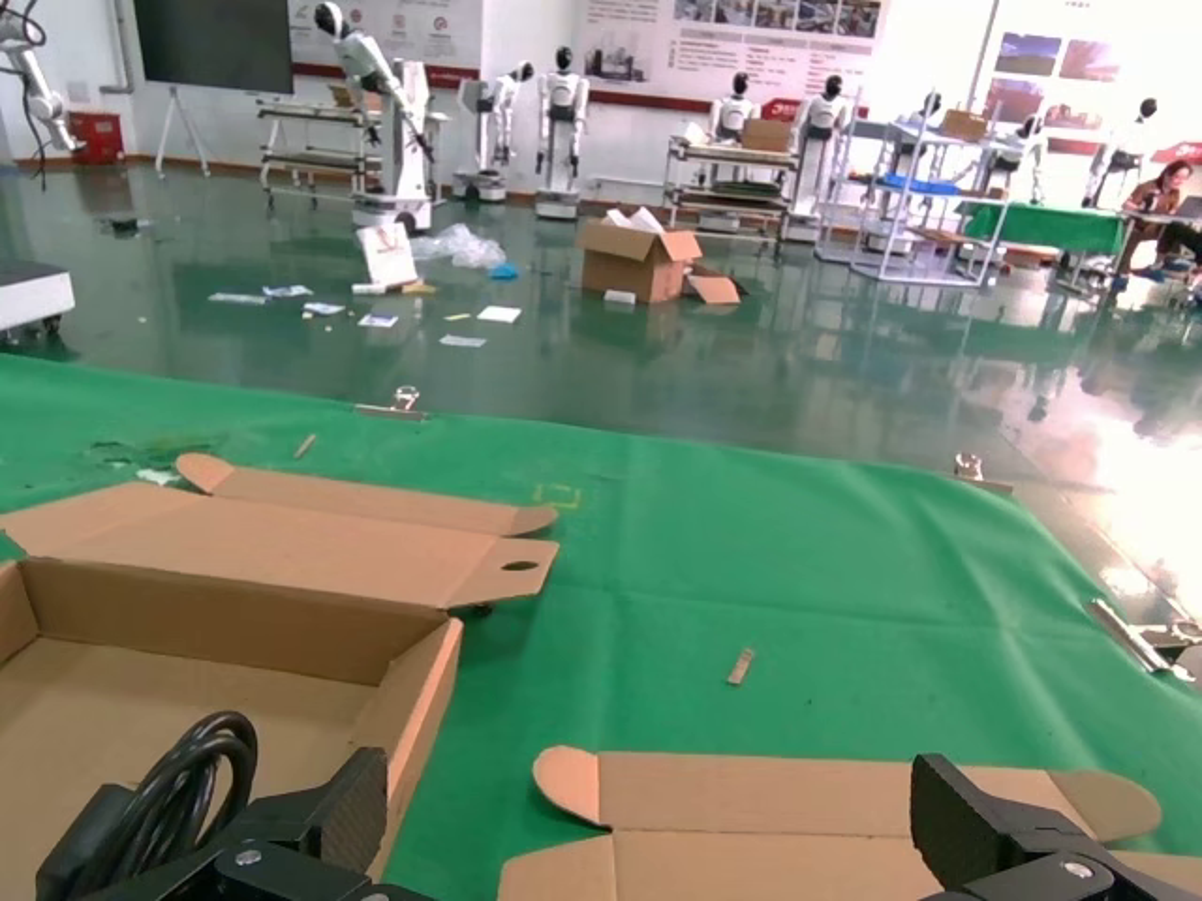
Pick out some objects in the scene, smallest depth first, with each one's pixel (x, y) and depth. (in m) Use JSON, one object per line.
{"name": "open cardboard box", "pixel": [695, 828], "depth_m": 0.335}
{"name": "open cardboard box", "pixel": [316, 610], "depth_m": 0.392}
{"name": "metal binder clip", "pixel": [404, 400], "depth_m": 0.785}
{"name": "open cardboard box", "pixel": [647, 265], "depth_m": 4.122}
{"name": "clear plastic bag", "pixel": [457, 243], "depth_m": 4.683}
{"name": "white humanoid robot", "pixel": [1030, 141], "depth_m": 4.907}
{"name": "white humanoid robot", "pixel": [1125, 149], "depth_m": 4.935}
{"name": "white humanoid robot", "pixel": [402, 196], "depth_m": 5.229}
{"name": "white humanoid robot", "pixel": [819, 121], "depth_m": 5.472}
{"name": "black television screen", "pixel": [228, 44], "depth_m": 5.601}
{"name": "red box", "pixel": [102, 136], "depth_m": 5.709}
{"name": "white humanoid robot", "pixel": [729, 115], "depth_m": 5.730}
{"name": "metal cart", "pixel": [303, 162], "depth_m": 5.803}
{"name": "metal cart", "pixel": [772, 214], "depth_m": 5.835}
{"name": "white humanoid robot", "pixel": [564, 94], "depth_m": 5.932}
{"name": "white humanoid robot", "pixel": [493, 106], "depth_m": 6.013}

